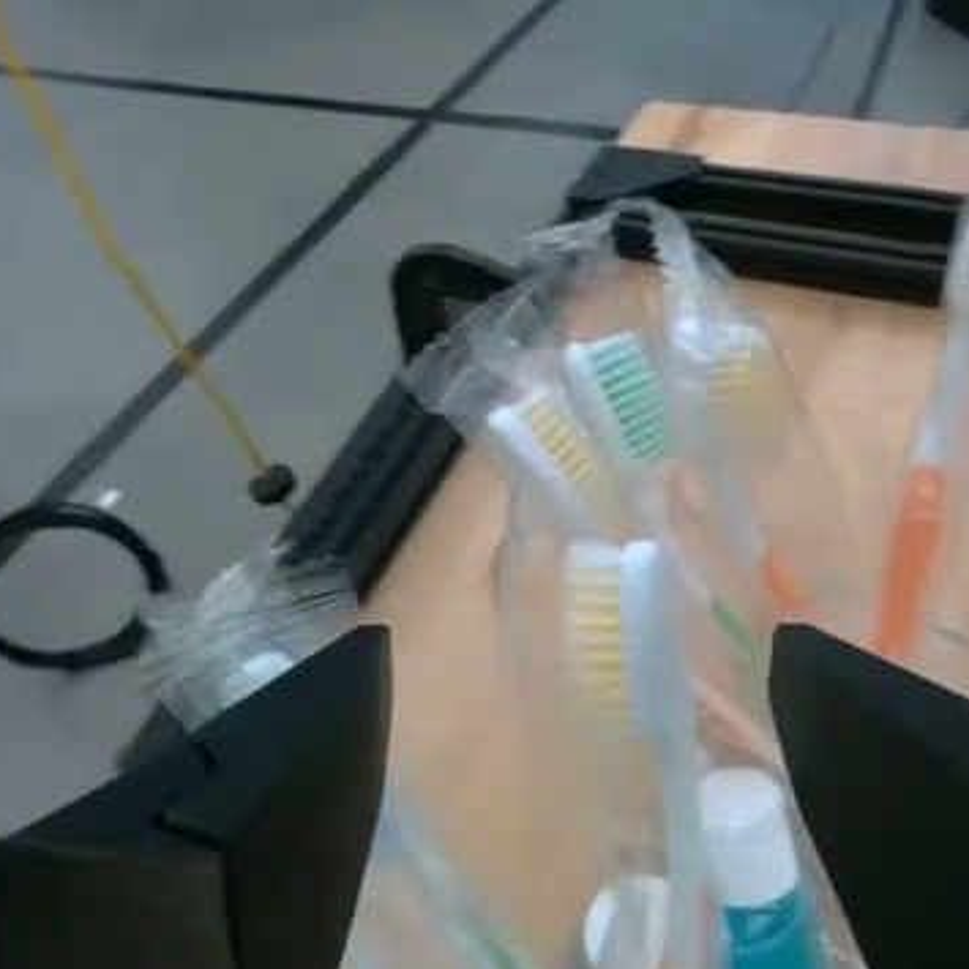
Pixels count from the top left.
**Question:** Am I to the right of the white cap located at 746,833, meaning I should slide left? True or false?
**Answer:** False

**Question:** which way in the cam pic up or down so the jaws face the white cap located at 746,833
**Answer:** Down

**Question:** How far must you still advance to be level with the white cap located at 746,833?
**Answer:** 0.047 m

